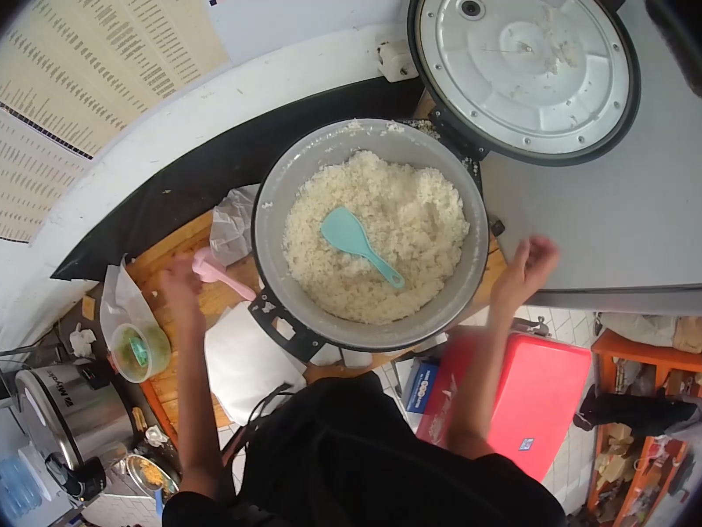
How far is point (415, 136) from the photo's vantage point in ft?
1.33

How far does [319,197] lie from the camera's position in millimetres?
509

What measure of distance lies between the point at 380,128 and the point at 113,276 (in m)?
0.83

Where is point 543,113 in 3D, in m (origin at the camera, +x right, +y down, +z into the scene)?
(0.295, -0.230, 0.284)

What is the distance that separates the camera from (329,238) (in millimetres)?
515

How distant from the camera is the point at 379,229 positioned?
510 millimetres

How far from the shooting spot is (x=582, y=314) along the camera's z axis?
61.44 inches

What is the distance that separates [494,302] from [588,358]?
434 mm

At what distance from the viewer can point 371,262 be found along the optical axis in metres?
0.50

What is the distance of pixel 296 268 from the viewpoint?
0.52 m

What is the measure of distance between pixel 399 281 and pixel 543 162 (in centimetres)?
34.6

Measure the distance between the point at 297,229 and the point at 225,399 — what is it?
1.742 ft

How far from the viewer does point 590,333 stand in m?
1.47

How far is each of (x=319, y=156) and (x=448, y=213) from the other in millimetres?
242

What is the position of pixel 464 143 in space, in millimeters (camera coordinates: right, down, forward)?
(191, -203, 393)

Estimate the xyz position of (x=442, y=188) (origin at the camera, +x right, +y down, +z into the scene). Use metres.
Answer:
(0.153, -0.125, 0.421)

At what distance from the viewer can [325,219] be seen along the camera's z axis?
1.697 feet
